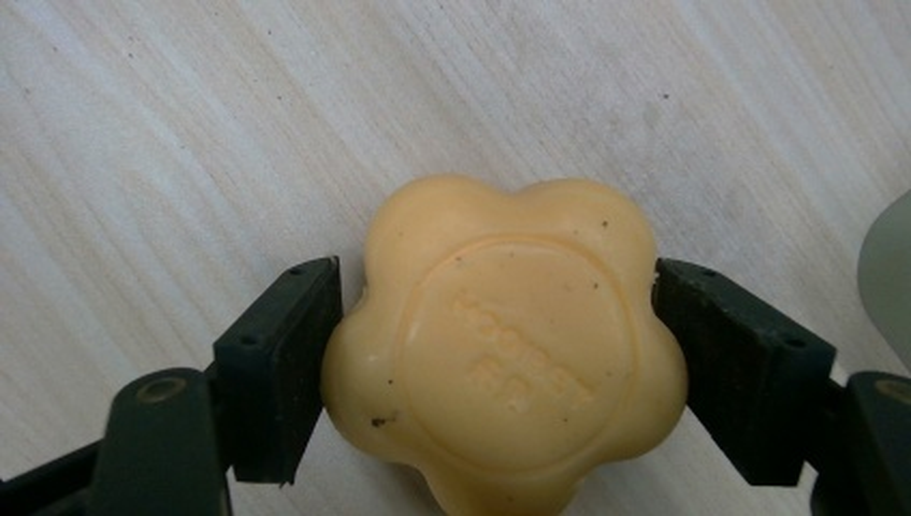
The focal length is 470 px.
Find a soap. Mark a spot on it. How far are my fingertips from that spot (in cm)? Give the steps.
Where the fingertips would meet: pixel (491, 285), depth: about 11.2 cm
Soap: pixel (505, 349), depth: about 6.7 cm
Ahead = object depth - fingertip depth = 6.7 - 11.2 = -4.5 cm
Right of the fingertips: about -0.1 cm
Down from the fingertips: about 0.7 cm
Distance = sqrt(ahead^2 + right^2 + down^2) = sqrt((-4.5)^2 + (-0.1)^2 + 0.7^2) = 4.6 cm
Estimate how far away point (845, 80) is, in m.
0.112
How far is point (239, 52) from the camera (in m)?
0.104
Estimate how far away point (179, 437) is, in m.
0.054
